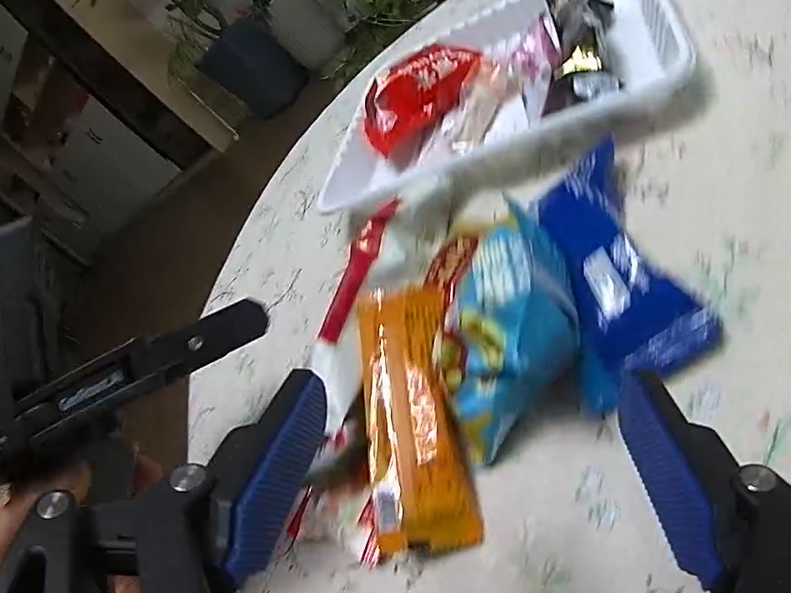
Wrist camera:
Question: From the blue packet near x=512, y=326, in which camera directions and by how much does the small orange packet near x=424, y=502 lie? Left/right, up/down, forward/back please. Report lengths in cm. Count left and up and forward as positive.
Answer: (+3.2, -7.5, +1.4)

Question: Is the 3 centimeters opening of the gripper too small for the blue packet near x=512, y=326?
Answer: yes

